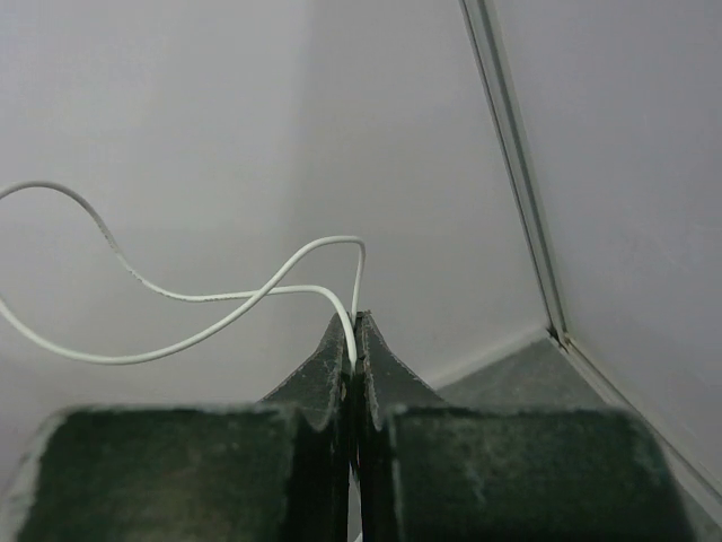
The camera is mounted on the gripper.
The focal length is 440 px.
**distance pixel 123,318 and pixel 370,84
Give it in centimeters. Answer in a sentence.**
Measured point to point, pixel 123,318 and pixel 370,84 are 49.6 cm apart.

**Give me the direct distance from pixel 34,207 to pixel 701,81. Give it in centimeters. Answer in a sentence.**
The straight-line distance between pixel 34,207 and pixel 701,81 is 71.8 cm.

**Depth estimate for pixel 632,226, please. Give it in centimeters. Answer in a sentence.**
In camera coordinates, pixel 632,226 has a depth of 47.0 cm.

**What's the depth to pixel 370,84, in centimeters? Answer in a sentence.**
From where the picture was taken, pixel 370,84 is about 57.4 cm away.

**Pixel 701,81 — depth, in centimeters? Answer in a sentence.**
Pixel 701,81 lies at roughly 30.9 cm from the camera.

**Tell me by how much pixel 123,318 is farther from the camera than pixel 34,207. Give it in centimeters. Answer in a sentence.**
The range offset of pixel 123,318 beyond pixel 34,207 is 9.2 cm.

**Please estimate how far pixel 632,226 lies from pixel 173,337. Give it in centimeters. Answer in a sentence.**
Pixel 632,226 and pixel 173,337 sit about 64.5 cm from each other.

